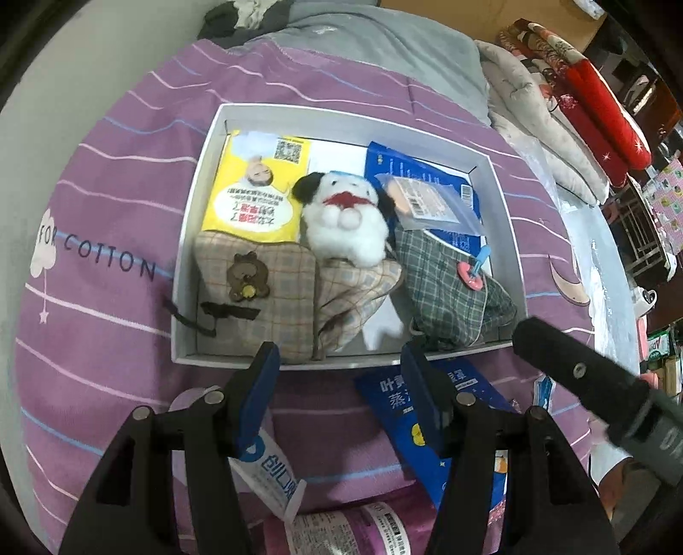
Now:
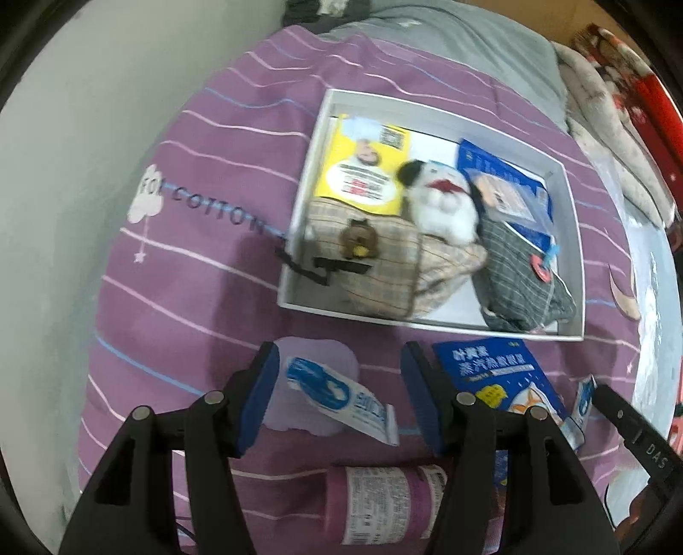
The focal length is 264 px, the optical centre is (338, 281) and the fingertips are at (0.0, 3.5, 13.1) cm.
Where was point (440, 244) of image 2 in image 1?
[344, 268]
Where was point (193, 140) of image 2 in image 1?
[86, 177]
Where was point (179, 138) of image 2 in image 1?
[72, 176]
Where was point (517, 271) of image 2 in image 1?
[442, 284]
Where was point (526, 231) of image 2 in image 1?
[450, 235]
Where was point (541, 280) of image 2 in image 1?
[471, 289]
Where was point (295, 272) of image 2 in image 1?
[182, 324]
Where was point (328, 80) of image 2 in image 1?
[223, 94]
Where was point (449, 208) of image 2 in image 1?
[350, 225]
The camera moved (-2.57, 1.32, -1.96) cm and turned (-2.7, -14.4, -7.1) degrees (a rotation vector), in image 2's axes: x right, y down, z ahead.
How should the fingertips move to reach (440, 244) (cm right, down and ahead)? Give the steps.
Same point in image 1: (344, 268)
Lens distortion: too large to triangulate
Estimated depth ≈ 16.3 cm
Right of the camera ≈ 6.7 cm
Down from the camera ≈ -2.4 cm
From the fingertips = (right, down, depth) − fingertips = (6.7, -2.4, 16.3) − (0.0, 3.5, 13.1) = (6.7, -5.9, 3.2) cm
Between the fingers? no
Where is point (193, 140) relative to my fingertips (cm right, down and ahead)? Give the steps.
Same point in image 1: (86, 177)
Lens distortion: too large to triangulate
Estimated depth ≈ 18.3 cm
Right of the camera ≈ -12.8 cm
Down from the camera ≈ -12.5 cm
From the fingertips = (right, down, depth) − fingertips = (-12.8, -12.5, 18.3) − (0.0, 3.5, 13.1) = (-12.8, -16.0, 5.2) cm
Between the fingers? no
